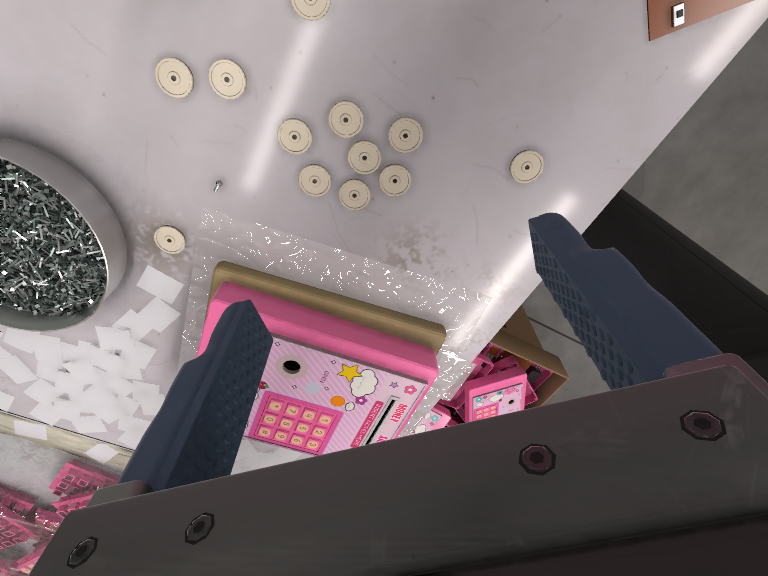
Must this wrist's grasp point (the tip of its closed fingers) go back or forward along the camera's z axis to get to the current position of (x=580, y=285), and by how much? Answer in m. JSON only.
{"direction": "back", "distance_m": 0.048}

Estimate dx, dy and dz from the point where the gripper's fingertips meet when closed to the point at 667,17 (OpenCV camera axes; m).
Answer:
(0.164, -0.157, 0.103)

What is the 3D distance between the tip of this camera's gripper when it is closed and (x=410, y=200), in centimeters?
17.6

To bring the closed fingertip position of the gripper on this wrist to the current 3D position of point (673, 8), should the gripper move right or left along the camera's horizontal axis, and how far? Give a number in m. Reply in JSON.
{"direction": "right", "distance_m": 0.164}

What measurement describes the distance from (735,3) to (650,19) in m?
0.047

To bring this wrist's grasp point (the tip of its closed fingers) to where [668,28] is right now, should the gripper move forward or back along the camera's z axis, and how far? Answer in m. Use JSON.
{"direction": "forward", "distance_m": 0.106}

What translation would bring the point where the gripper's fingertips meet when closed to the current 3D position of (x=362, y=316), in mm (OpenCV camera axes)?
(-19, 24, 196)

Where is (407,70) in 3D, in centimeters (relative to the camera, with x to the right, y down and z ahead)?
(1.5, -13.5, 27.4)

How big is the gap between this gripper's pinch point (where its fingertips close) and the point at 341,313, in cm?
19.9

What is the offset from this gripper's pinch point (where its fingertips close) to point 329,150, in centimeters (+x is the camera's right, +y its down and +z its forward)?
(-3.9, -9.2, 14.5)

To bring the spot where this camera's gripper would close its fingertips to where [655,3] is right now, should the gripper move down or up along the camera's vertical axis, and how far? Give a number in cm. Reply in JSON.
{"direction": "up", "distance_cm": 16.3}

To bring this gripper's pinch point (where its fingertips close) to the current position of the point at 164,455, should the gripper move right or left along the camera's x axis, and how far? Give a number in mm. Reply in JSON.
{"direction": "left", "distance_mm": 53}

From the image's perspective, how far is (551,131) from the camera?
29.3 cm

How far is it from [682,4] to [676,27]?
1.2 cm

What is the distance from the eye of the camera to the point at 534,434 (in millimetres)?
62

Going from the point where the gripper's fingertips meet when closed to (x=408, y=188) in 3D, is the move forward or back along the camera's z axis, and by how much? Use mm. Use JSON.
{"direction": "forward", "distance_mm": 156}

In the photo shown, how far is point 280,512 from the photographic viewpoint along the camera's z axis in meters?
0.064

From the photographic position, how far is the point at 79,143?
29.6 cm

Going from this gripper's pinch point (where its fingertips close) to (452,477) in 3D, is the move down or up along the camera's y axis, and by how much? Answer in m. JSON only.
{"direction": "down", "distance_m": 0.027}

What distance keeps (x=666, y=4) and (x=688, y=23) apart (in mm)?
19
